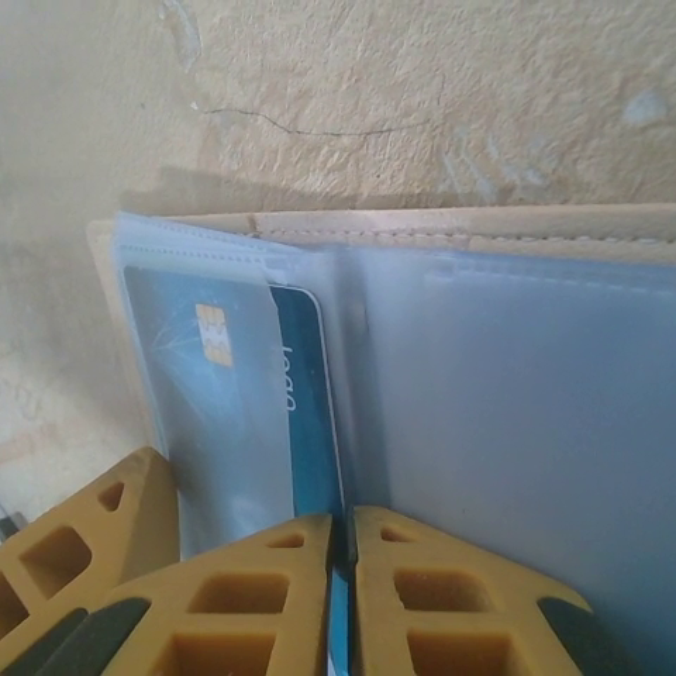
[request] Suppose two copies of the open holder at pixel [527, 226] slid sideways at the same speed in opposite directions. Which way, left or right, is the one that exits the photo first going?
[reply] right
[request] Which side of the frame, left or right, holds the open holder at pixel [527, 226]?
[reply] right
